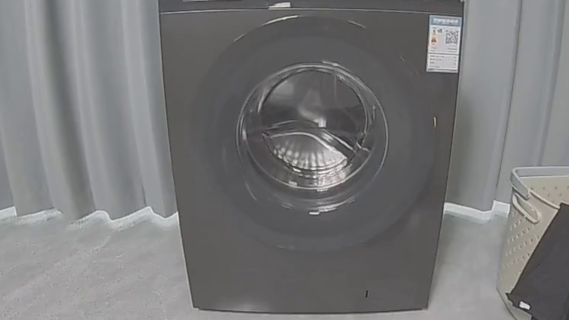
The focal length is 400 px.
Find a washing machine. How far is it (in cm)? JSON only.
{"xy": [309, 124], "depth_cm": 80.2}
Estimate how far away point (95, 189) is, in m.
1.39
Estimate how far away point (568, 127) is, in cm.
139.7
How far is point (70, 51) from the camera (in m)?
1.22
